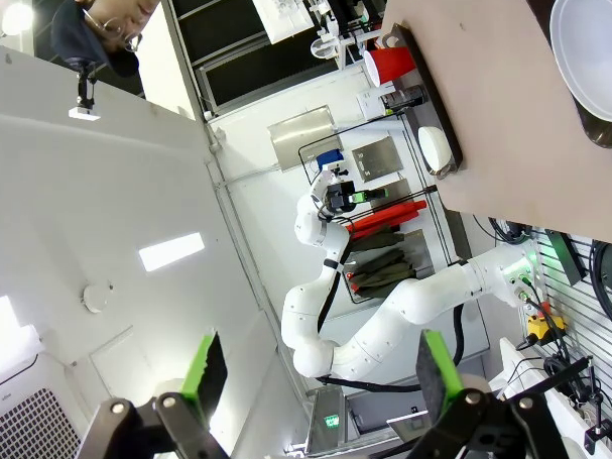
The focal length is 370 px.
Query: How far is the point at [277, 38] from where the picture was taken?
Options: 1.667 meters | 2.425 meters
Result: 2.425 meters
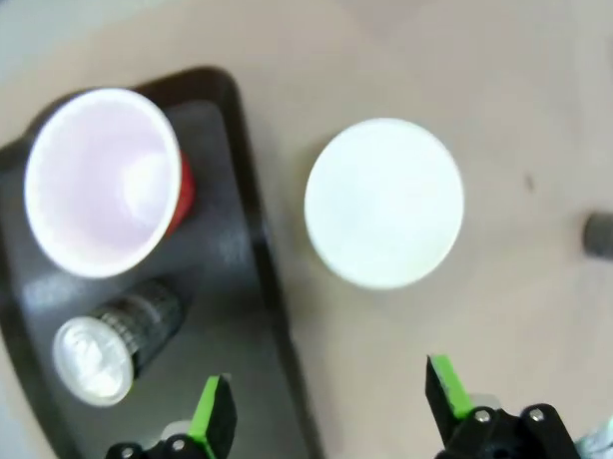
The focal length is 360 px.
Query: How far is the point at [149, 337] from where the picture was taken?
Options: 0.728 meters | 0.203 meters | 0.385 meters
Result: 0.203 meters
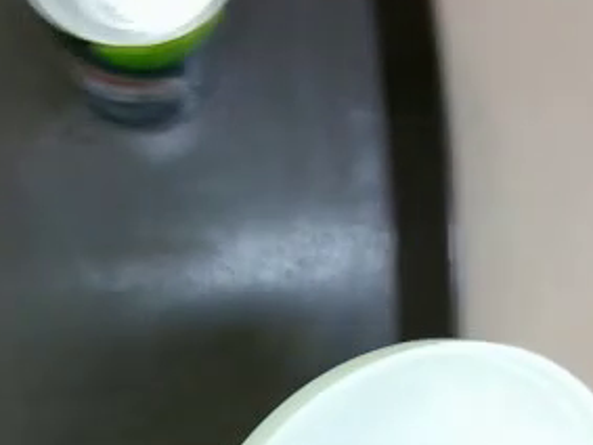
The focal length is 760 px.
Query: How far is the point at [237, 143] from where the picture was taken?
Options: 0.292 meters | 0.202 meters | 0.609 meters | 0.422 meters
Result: 0.292 meters
